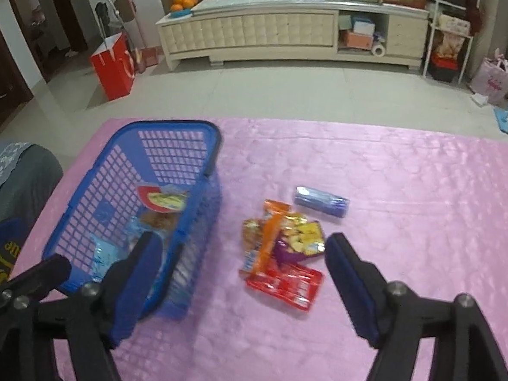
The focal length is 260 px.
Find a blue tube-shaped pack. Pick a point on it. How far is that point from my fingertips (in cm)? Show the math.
Where the fingertips would meet: at (245, 238), depth ~ 12.9 cm
Blue tube-shaped pack: at (322, 201), depth ~ 36.1 cm
Forward = object depth - fingertip depth = 36.1 - 12.9 = 23.2 cm
Right of the fingertips ~ 11.1 cm
Down from the fingertips ~ 1.3 cm
Distance = sqrt(forward**2 + right**2 + down**2) = sqrt(23.2**2 + 11.1**2 + 1.3**2) = 25.8 cm
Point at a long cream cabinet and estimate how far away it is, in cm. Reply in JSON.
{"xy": [285, 31], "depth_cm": 139.7}
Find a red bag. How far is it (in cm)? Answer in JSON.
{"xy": [112, 71], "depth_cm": 145.5}
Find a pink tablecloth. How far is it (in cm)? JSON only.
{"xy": [414, 217], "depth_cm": 33.2}
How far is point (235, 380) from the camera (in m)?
0.23
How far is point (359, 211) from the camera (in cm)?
35.7
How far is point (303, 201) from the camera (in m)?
0.37
